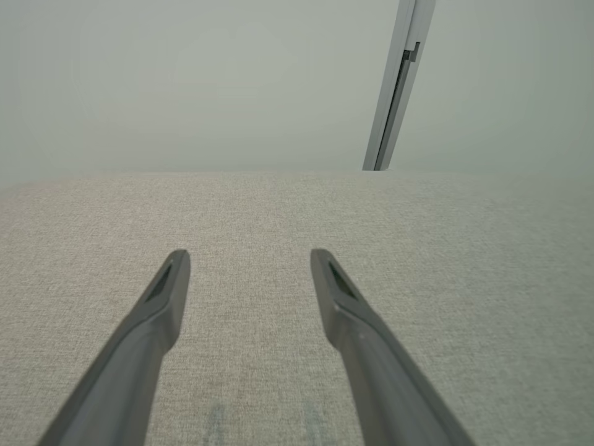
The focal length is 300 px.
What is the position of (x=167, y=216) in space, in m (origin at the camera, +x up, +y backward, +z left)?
(0.006, -0.296, 0.131)

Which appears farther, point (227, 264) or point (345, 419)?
point (227, 264)

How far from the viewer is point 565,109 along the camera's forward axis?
0.692 m

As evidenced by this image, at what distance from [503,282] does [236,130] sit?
20.02 inches

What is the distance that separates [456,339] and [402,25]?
0.550 meters

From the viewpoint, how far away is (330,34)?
0.540m

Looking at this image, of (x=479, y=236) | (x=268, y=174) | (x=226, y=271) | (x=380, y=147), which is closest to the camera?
(x=226, y=271)

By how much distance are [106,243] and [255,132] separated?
425 mm

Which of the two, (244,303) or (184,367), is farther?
(244,303)

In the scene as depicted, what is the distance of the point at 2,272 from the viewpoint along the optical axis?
0.714ft

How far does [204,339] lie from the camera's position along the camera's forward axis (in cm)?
18.8

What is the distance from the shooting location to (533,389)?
0.185m

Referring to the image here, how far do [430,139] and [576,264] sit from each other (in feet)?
1.576

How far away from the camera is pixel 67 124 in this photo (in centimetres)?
54.9

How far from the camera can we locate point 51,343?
174 millimetres

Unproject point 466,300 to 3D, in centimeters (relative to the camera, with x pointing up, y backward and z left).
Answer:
(-5.5, -23.2, -11.8)

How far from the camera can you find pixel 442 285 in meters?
0.242

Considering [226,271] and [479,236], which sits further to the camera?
[479,236]

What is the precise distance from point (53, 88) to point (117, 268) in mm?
511

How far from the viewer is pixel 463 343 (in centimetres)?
20.4

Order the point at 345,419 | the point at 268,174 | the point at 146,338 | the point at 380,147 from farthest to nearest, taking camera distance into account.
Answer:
the point at 380,147 → the point at 268,174 → the point at 345,419 → the point at 146,338

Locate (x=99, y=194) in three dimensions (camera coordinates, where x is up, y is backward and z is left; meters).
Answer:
(0.033, -0.332, 0.233)

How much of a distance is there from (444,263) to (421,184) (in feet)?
0.526
